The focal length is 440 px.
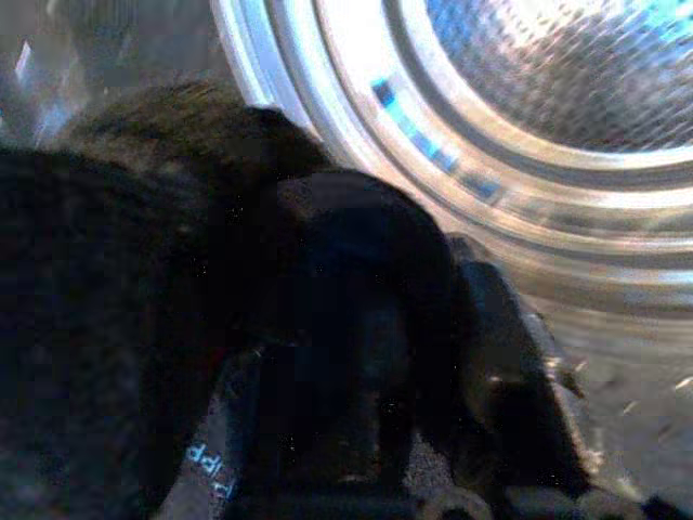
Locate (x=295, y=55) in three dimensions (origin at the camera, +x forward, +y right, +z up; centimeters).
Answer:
(39.7, -4.8, 18.0)

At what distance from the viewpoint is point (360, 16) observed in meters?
0.39

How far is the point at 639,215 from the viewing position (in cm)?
36.8

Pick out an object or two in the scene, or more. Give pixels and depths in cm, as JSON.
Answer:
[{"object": "shiny perforated drum wall", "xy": [540, 98], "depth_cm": 38.4}]

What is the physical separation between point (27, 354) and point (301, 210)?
0.04 metres

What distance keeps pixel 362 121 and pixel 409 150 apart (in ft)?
0.18

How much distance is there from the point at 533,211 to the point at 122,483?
41.3 centimetres

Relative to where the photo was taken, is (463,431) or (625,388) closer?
(463,431)

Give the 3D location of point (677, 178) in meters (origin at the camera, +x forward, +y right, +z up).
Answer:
(0.352, 0.265, 0.061)

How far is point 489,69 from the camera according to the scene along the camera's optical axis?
38.5 centimetres

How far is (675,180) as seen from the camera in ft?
1.16

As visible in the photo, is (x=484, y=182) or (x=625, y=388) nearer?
(x=625, y=388)

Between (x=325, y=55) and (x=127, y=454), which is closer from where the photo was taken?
(x=127, y=454)

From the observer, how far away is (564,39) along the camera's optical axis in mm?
361

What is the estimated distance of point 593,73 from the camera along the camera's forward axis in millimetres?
365

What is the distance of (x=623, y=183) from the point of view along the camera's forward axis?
0.38 meters

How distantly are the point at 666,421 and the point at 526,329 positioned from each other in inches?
12.28

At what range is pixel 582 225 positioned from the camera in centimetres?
39.2
